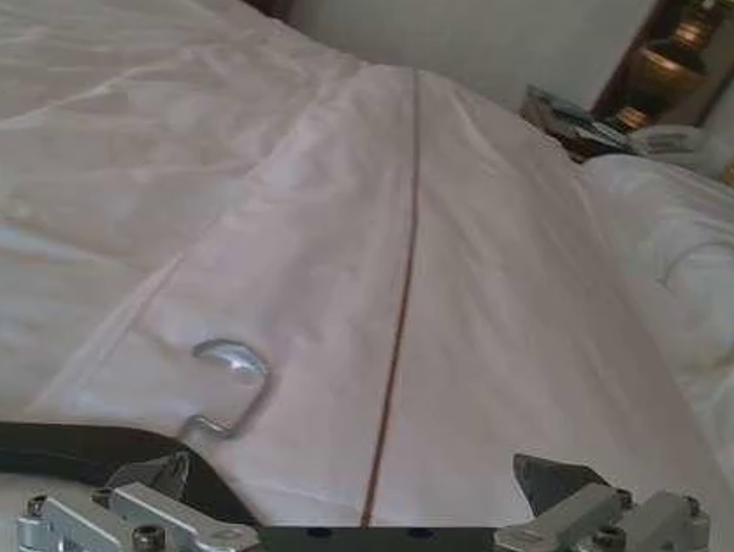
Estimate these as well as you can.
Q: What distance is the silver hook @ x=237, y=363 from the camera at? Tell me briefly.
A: The camera is 436 mm from the silver hook @ x=237, y=363.
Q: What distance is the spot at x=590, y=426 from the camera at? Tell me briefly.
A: The camera is 485 mm from the spot at x=590, y=426.
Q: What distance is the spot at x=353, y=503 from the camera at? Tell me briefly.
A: The camera is 361 mm from the spot at x=353, y=503.
